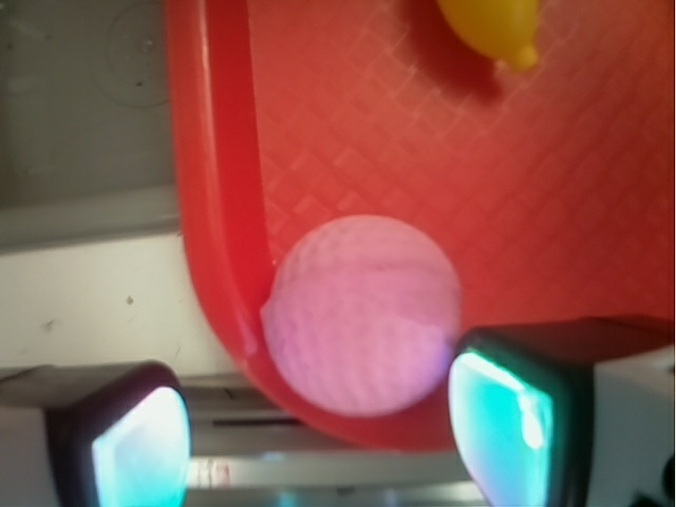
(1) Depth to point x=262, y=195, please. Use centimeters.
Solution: 9.6 cm.
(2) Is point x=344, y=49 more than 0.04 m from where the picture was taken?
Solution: Yes.
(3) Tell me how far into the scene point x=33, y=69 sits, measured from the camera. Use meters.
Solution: 0.100 m.
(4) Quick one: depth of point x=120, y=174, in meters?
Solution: 0.102 m.
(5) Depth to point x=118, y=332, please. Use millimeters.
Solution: 106 mm.
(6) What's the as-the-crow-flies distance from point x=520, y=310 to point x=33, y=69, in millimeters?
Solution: 166 mm.
